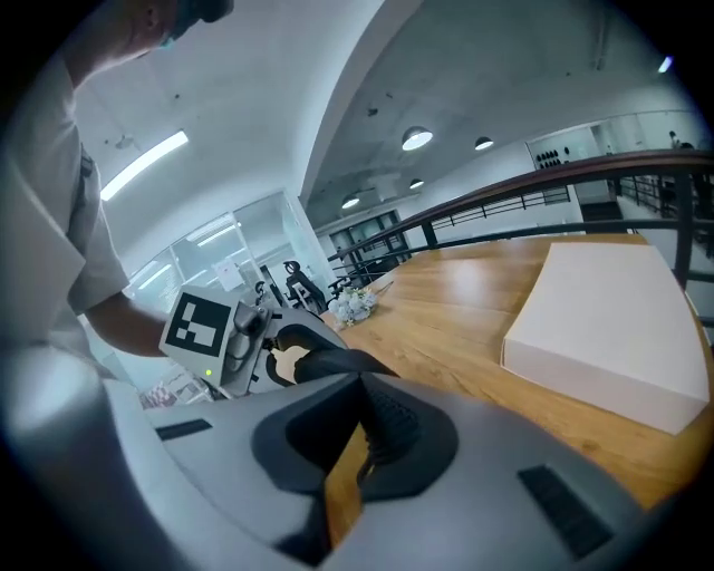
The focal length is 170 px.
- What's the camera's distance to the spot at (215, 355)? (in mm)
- ~119mm
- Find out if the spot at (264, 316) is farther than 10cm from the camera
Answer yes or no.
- yes
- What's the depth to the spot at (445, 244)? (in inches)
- ~35.7in
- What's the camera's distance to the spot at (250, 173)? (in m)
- ~2.023m
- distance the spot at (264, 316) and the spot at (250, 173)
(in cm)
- ~302.0cm
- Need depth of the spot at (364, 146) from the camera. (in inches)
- ~119.5in
